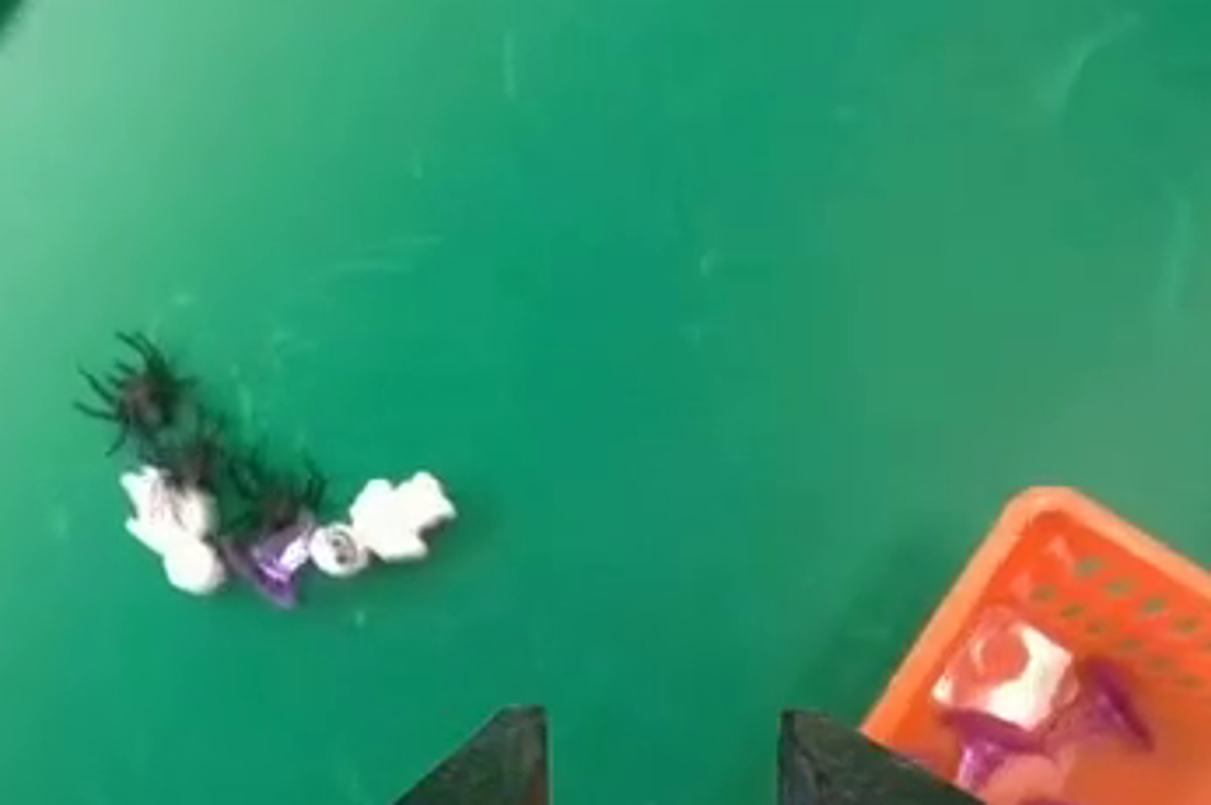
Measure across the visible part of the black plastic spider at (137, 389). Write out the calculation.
Physical size ≈ 2.3 cm
Edges: (109, 421), (166, 359)
Apparent size = sqrt((166 - 109)^2 + (421 - 359)^2) = 84 px
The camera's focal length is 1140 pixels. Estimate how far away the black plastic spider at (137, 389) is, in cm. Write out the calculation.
Distance = focal length * physical size / apparent size = 1140 * 2.3 / 84 = 31.2 cm
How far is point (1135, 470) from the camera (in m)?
0.265
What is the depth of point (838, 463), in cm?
27.5
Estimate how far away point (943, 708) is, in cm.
26.1
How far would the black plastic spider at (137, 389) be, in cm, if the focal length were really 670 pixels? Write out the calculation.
Distance = focal length * physical size / apparent size = 670 * 2.3 / 84 = 18.3 cm
